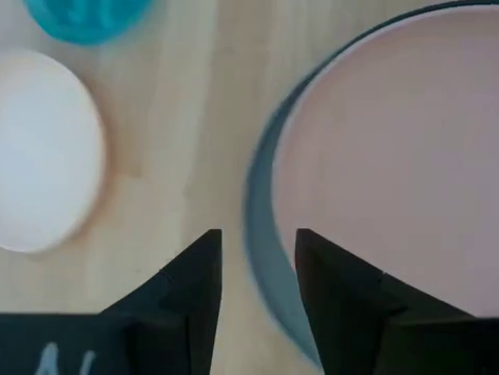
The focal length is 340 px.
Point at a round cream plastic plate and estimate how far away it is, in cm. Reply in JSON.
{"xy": [22, 151], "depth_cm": 33.1}
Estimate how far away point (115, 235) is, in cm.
30.5
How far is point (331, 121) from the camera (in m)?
0.206
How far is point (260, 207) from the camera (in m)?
0.246
